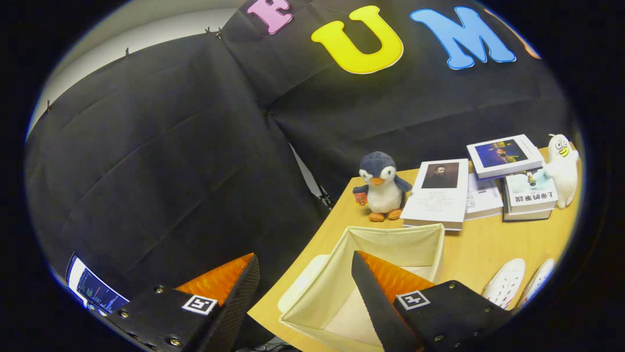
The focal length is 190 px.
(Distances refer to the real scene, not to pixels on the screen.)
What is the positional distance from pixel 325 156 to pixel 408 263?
0.78 metres

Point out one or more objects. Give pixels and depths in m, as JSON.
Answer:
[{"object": "open box", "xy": [333, 290], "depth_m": 0.319}]

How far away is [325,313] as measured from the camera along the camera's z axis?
29.3 cm

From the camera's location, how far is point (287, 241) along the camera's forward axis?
1004 mm

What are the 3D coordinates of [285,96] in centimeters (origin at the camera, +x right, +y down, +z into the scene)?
(-13.6, -47.4, 90.8)

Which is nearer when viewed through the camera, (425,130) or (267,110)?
(425,130)

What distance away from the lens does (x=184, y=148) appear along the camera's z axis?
26.02 inches

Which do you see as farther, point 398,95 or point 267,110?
point 267,110

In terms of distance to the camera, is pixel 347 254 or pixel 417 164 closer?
pixel 347 254

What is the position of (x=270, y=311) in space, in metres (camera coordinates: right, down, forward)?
(-0.125, 0.482, 0.442)

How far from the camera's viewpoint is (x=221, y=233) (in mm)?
762

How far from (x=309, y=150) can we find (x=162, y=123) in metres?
0.77

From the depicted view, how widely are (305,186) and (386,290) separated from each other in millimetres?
1014

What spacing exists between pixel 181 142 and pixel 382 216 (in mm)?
830

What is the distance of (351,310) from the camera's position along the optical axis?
1.028 ft

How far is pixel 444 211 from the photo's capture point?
377 millimetres

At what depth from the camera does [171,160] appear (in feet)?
2.03

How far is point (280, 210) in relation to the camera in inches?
38.95
